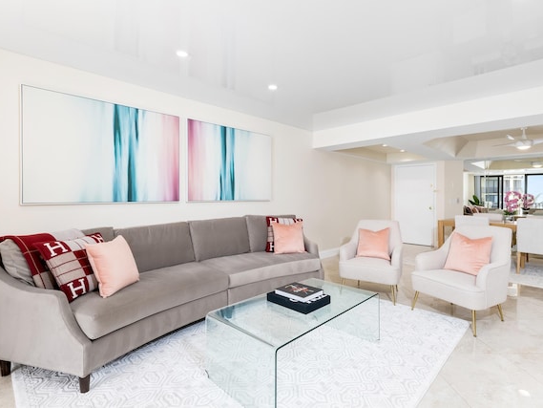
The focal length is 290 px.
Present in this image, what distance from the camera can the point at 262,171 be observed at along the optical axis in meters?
4.32

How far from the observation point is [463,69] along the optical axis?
2.71 m

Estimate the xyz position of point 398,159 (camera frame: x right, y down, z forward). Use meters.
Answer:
(3.12, -1.10, 7.01)

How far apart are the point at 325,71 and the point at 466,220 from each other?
11.5 ft

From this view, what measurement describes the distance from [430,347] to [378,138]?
3010mm

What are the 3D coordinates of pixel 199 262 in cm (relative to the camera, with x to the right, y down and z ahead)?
(-75, 61, 307)

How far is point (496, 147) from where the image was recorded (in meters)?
6.02

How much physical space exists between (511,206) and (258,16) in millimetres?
5819

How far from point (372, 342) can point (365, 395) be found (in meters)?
0.65

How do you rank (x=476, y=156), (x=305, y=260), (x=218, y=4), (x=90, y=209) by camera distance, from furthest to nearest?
(x=476, y=156)
(x=305, y=260)
(x=90, y=209)
(x=218, y=4)

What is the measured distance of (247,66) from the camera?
279 centimetres

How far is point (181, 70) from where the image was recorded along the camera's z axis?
2.85 metres

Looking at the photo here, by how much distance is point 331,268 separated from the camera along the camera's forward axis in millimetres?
4667

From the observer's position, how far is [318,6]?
1905mm

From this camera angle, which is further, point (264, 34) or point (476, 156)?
point (476, 156)

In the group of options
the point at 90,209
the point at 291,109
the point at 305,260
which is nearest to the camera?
the point at 90,209

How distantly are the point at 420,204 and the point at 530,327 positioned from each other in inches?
183

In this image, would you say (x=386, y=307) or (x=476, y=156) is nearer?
(x=386, y=307)

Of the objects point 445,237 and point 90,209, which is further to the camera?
point 445,237

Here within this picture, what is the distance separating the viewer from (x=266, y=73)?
9.66 ft

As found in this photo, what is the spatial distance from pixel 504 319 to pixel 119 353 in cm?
327

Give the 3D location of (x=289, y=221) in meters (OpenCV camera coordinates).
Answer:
(0.25, 0.23, 3.88)

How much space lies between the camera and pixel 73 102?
2.64 m
